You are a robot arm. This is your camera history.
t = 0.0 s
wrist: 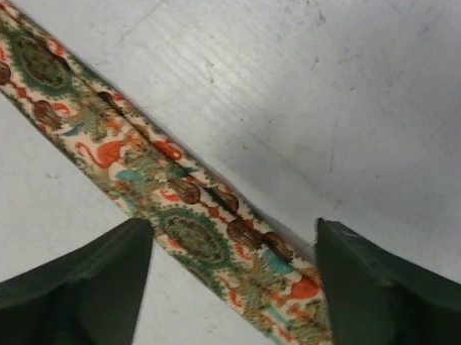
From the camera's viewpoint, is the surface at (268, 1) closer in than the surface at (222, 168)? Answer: yep
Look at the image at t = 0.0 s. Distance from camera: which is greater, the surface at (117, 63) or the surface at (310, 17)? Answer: the surface at (117, 63)
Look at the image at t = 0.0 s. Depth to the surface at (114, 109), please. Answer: 0.196 m
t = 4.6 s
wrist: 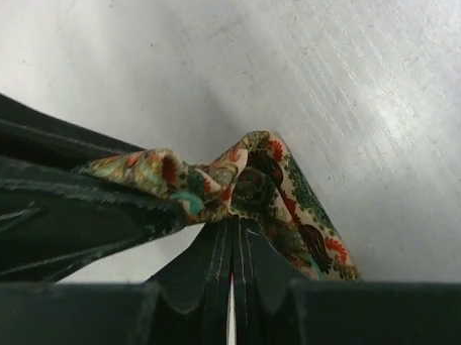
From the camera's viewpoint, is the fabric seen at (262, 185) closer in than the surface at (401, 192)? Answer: nope
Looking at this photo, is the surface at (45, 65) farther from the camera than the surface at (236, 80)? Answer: yep
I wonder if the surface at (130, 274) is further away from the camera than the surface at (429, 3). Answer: yep
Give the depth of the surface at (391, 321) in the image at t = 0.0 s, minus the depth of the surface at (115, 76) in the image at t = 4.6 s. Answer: -0.117 m
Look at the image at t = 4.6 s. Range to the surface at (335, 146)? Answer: 0.137 m
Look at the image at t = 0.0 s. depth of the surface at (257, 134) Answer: 0.182 m
